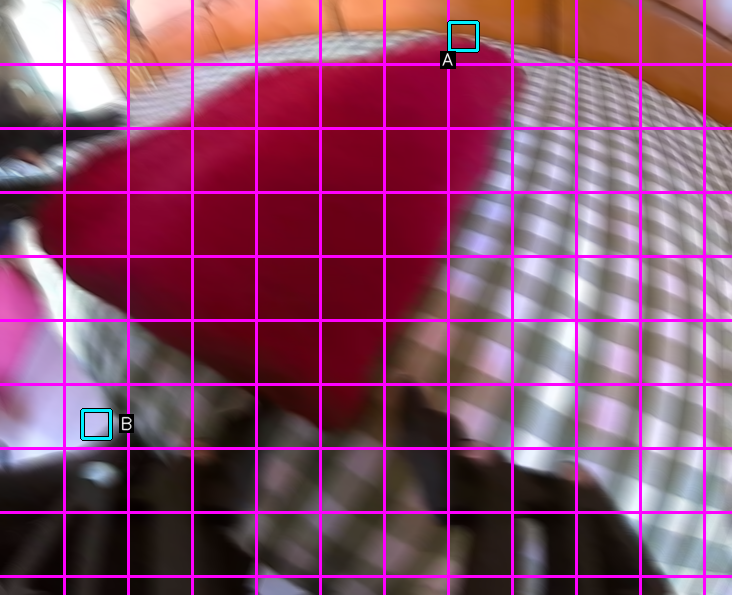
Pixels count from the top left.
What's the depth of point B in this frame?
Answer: approximately 31.9 inches
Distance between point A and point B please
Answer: approximately 53.4 inches
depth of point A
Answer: approximately 15.8 inches
